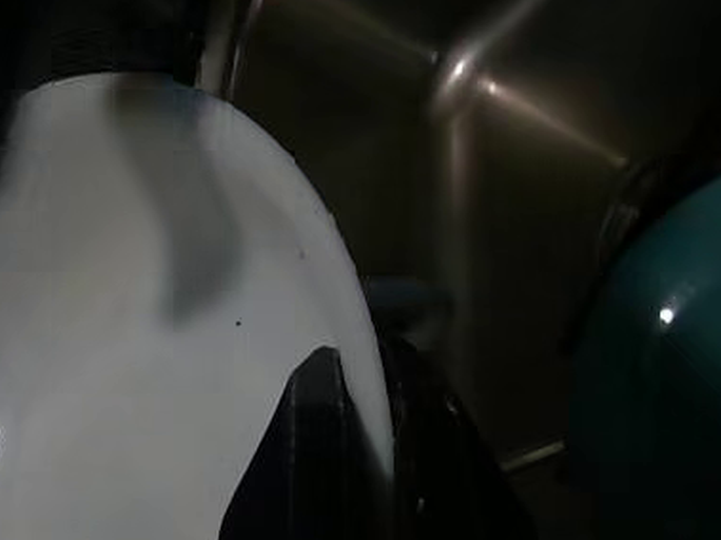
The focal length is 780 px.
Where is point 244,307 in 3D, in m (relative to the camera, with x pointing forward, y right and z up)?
(0.131, -0.020, -0.006)

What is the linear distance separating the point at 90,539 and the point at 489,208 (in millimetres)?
395

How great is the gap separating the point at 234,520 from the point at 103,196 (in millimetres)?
85

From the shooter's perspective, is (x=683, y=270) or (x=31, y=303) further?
(x=683, y=270)

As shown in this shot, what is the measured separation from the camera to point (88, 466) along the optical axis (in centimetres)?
15.6

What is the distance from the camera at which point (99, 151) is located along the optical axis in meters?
0.135

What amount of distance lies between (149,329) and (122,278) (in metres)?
0.011

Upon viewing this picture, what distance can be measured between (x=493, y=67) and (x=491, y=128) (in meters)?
0.043

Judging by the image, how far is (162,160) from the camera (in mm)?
128

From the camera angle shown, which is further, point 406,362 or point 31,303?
point 31,303

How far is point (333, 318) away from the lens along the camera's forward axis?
9.2 cm

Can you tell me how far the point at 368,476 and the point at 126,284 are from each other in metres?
0.085

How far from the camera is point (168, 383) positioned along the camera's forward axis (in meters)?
0.145

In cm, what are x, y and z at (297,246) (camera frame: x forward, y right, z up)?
(10.3, -0.8, 0.3)

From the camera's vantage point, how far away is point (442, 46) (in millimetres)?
544

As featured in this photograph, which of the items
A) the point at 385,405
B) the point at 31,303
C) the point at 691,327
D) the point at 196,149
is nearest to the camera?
the point at 385,405

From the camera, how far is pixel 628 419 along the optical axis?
31.5 centimetres

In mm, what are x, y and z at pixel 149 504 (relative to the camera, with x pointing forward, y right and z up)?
(144, -40, -44)

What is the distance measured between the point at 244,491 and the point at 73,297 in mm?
96

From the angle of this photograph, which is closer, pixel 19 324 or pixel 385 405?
pixel 385 405

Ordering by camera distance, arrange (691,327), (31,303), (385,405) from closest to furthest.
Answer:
1. (385,405)
2. (31,303)
3. (691,327)

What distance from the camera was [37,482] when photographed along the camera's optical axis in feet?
0.542

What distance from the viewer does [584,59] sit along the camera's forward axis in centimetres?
49.5
